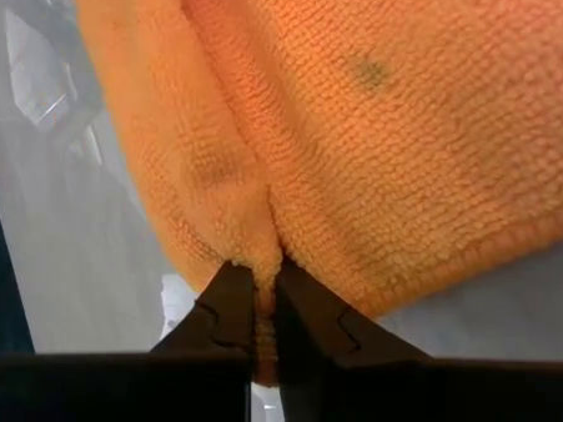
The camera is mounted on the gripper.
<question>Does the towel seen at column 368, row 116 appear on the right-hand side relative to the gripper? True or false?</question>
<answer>True</answer>
